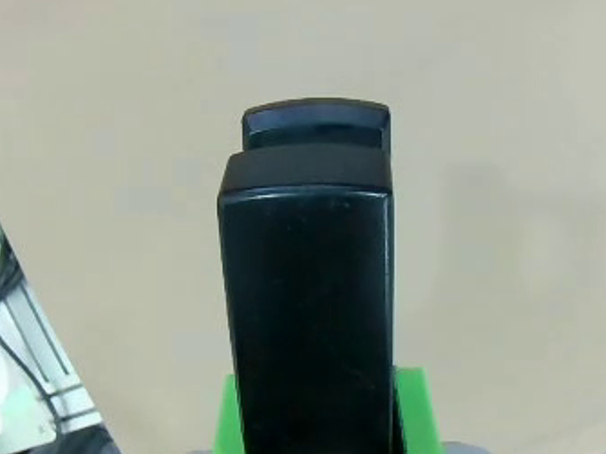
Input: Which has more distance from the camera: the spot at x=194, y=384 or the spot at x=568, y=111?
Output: spot at x=194, y=384
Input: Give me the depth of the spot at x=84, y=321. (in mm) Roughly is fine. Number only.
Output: 476
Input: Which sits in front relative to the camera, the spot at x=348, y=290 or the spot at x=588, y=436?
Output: spot at x=348, y=290
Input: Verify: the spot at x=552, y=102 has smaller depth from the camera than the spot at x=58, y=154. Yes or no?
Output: yes
